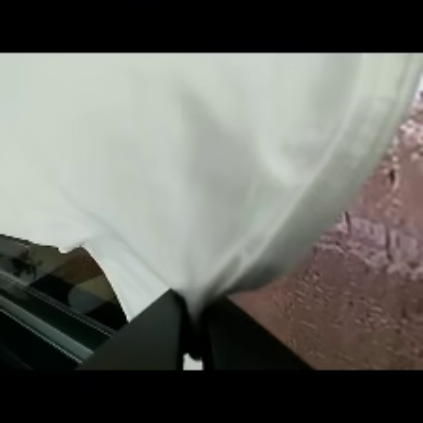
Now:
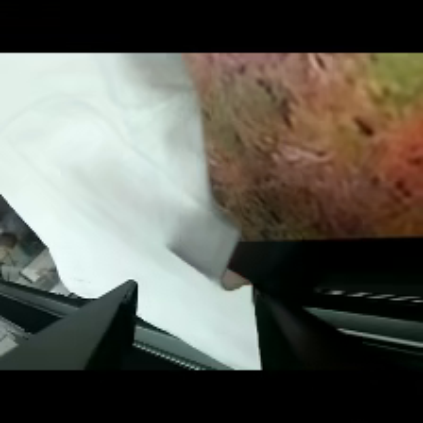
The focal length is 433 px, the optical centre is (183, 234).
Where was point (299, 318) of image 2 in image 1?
on the gripper
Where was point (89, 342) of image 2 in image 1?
on the gripper
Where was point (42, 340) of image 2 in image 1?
on the gripper
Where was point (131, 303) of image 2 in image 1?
on the gripper
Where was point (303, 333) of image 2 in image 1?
on the gripper
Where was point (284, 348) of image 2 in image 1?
on the gripper
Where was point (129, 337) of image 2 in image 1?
on the gripper
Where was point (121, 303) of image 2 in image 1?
on the gripper
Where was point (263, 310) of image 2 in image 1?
on the gripper
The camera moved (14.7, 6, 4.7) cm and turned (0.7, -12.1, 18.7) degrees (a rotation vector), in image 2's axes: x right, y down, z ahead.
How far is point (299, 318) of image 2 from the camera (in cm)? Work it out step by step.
Match in image 1: it moves with the camera, so can't triangulate
Depth: about 12.9 cm
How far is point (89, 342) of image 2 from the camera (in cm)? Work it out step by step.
Match in image 1: it moves with the camera, so can't triangulate
Depth: about 11.3 cm
